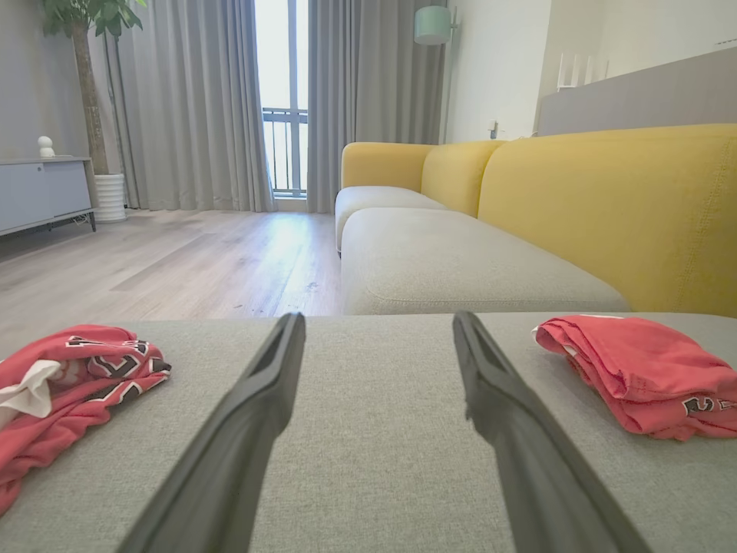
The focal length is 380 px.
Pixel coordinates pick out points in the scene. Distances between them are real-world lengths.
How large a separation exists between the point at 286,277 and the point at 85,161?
1.816 m

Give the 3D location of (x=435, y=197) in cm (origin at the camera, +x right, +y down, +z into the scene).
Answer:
(43.1, -50.4, 242.3)

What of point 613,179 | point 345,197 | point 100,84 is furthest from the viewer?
point 100,84

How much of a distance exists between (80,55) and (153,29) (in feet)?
2.741

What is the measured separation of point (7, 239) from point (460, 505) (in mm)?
3168

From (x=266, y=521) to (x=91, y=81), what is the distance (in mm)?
3570

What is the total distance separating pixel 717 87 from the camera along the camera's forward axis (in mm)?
908

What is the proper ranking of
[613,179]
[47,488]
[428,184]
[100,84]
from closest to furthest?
[47,488]
[613,179]
[428,184]
[100,84]

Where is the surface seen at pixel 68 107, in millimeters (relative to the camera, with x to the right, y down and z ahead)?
(-2256, -1277, 2832)

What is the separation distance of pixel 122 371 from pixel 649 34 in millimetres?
2032

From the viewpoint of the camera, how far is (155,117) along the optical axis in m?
3.437

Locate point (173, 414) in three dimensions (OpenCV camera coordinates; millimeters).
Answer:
(-153, 109, 291)

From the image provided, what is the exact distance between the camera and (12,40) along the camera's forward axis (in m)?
2.312

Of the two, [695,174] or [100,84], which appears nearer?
[695,174]

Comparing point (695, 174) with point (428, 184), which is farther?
point (428, 184)

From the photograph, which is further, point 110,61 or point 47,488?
point 110,61

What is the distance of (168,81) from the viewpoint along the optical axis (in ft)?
11.061

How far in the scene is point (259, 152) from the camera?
360.0 centimetres

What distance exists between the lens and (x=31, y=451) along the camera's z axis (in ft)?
0.757

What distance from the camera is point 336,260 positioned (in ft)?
7.146

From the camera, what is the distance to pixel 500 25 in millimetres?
2245

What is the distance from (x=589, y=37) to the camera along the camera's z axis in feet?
5.673

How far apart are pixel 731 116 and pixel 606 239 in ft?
1.462
